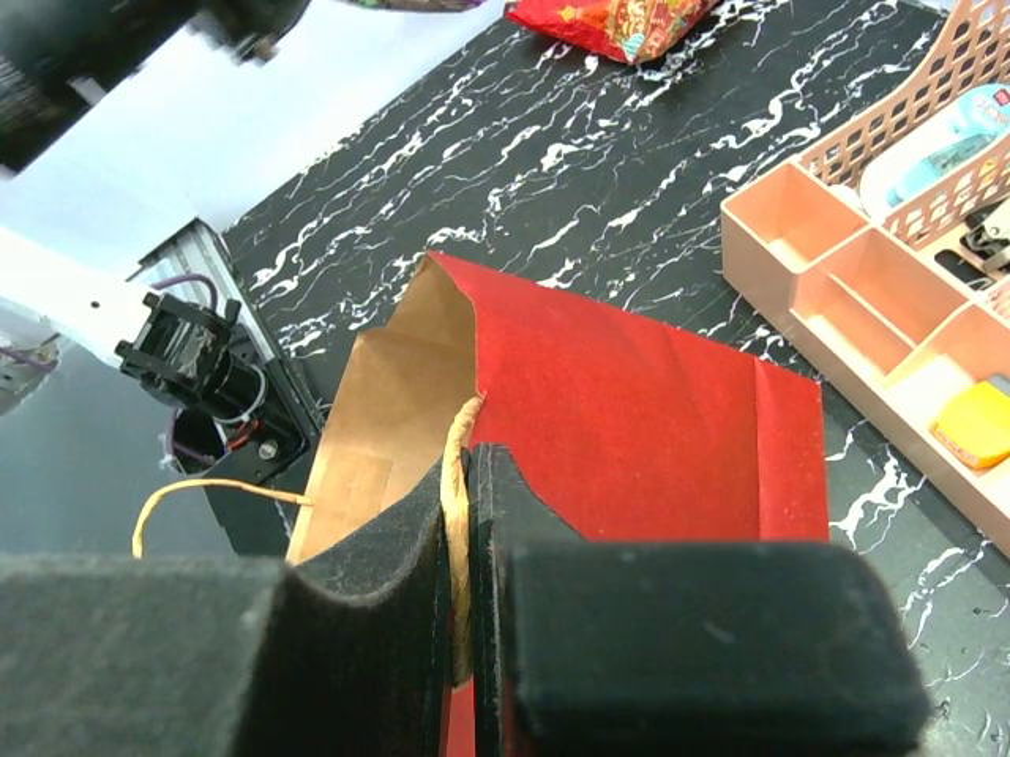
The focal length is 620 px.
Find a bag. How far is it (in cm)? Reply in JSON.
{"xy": [647, 429], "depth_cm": 25.3}
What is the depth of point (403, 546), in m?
0.088
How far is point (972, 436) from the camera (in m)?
0.370
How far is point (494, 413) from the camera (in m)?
0.197
